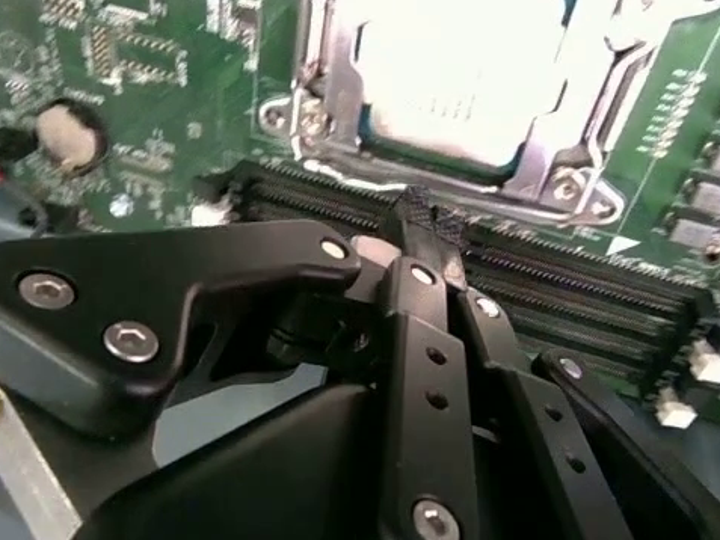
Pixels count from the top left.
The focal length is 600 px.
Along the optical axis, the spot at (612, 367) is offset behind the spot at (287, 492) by 0.118 metres.
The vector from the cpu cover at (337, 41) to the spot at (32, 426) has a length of 0.113 metres.
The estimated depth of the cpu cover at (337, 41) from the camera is 0.148 metres.
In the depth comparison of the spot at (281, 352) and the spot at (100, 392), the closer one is the spot at (100, 392).
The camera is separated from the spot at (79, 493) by 0.064 metres.
